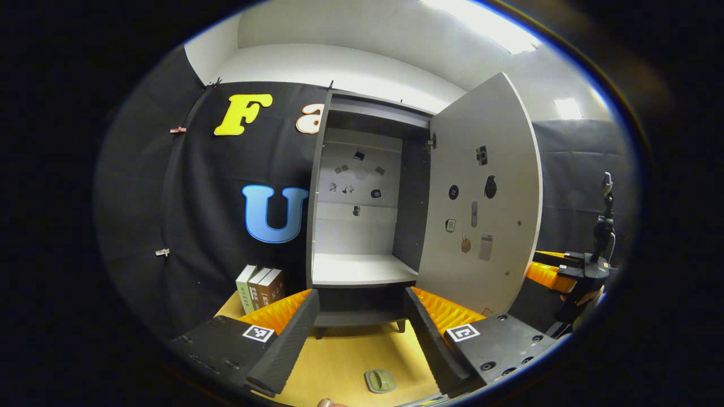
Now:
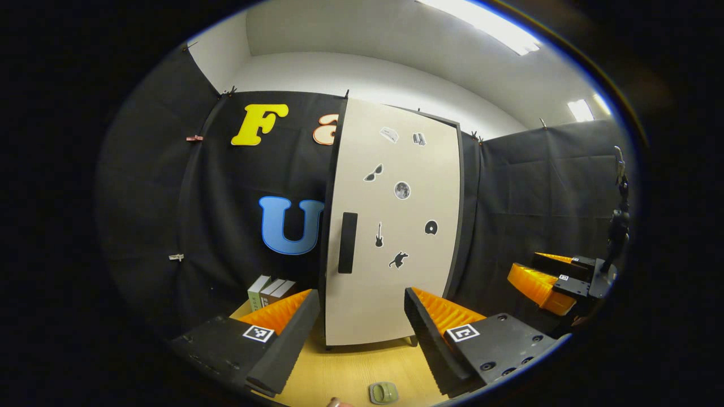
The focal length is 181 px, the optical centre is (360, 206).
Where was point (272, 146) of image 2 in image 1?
[255, 135]
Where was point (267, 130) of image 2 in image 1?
[251, 120]
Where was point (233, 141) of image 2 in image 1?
[216, 131]
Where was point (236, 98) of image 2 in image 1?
[221, 88]
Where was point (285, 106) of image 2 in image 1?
[269, 96]
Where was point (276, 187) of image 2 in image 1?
[259, 176]
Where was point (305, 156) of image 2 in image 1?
[287, 145]
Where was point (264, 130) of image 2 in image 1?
[248, 119]
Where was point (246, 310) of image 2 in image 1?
[236, 302]
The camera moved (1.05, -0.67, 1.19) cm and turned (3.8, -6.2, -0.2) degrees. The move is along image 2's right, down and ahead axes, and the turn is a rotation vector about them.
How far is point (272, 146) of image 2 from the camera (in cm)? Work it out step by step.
In image 1: (255, 135)
Lens distortion: too large to triangulate
Depth by eye ≈ 80.6 cm
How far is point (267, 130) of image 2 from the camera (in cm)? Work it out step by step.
In image 1: (251, 120)
Lens distortion: too large to triangulate
Depth by eye ≈ 79.7 cm
